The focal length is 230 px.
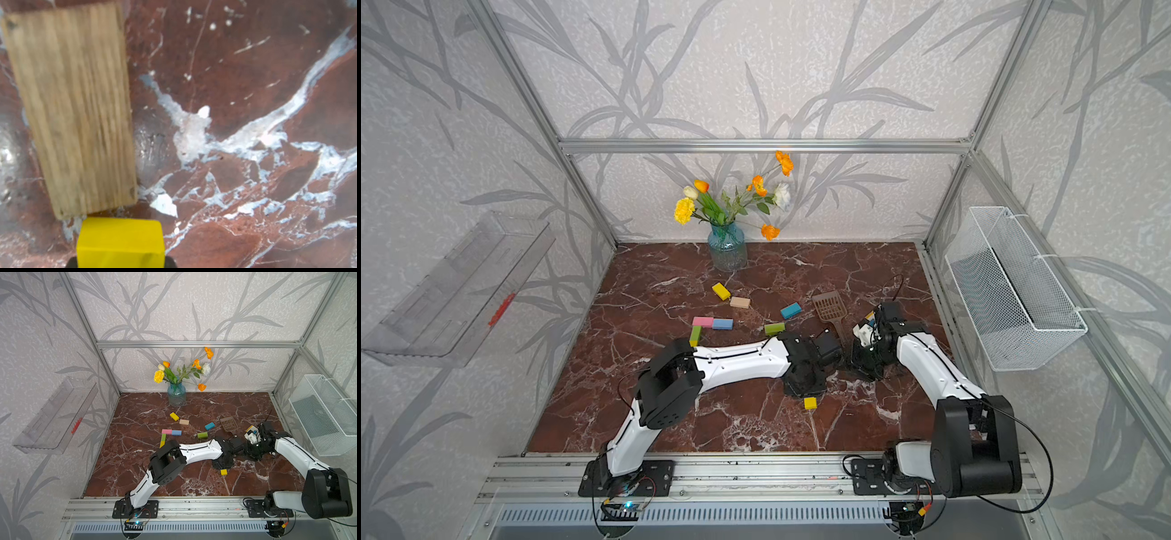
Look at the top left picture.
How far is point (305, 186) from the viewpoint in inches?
5.46

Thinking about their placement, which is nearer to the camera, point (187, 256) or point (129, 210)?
point (129, 210)

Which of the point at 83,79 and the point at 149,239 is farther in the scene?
the point at 149,239

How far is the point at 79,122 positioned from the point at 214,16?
56 mm

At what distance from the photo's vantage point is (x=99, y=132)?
65 mm

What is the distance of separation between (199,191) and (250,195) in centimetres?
3.0

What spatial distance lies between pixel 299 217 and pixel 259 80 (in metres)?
0.089

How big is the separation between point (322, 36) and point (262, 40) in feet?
0.085

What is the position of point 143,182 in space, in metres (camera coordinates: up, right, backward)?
(-0.020, -0.015, -0.096)

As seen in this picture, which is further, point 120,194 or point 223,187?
point 223,187

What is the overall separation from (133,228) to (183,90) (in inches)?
2.02

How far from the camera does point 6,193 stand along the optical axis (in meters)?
0.072

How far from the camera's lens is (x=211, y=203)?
11.8cm

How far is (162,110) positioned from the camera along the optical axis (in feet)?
0.286

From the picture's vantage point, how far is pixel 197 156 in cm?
10.3

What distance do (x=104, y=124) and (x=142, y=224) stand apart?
0.040m

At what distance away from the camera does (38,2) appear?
0.058 meters

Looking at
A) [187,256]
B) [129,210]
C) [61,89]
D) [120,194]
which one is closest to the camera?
[61,89]

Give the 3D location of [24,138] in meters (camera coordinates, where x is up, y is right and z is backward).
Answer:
(-0.002, -0.054, -0.069)

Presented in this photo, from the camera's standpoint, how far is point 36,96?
0.176 feet

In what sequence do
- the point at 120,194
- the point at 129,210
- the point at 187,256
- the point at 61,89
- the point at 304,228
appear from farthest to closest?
the point at 304,228 → the point at 187,256 → the point at 129,210 → the point at 120,194 → the point at 61,89

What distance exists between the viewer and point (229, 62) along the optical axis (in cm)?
9.1

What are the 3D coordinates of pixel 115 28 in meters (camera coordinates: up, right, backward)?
(0.026, -0.016, -0.057)
